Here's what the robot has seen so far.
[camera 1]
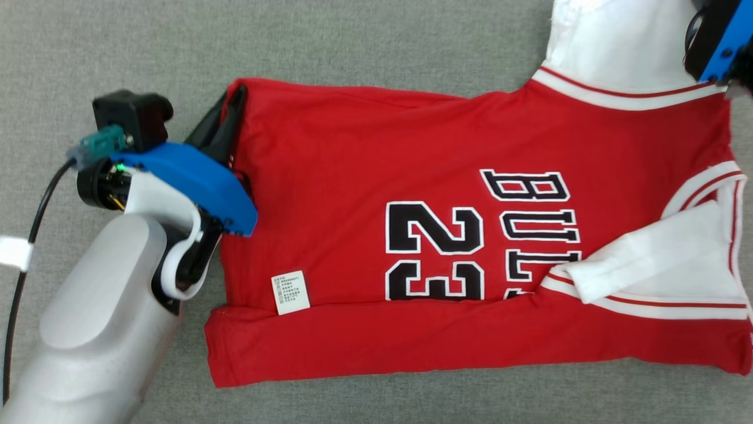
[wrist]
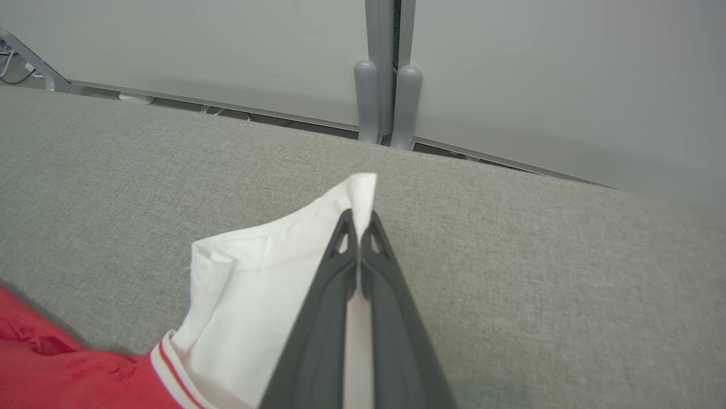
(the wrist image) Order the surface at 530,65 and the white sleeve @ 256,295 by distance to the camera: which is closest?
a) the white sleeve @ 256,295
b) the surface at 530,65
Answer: a) the white sleeve @ 256,295
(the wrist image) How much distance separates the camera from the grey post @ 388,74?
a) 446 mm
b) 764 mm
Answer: a) 446 mm
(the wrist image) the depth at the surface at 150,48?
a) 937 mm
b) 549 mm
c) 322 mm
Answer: b) 549 mm
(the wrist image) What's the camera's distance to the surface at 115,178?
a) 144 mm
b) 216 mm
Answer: b) 216 mm
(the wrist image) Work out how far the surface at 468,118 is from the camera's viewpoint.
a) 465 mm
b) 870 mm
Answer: a) 465 mm
